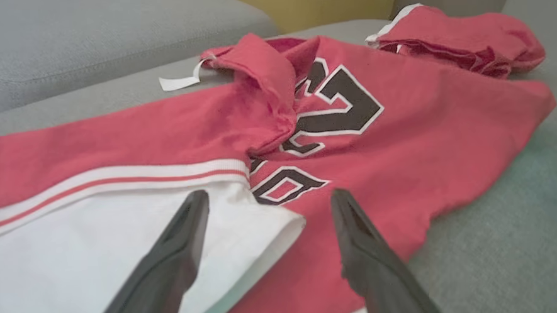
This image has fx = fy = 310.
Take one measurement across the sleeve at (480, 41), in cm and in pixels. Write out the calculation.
Physical size ≈ 17.4 cm
Edge pixels: (393, 20), (544, 57)
Size in pixels = √((544 - 393)² + (57 - 20)²) = 155 px
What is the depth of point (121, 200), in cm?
15.0
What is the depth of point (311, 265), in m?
0.14
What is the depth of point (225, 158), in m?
0.17
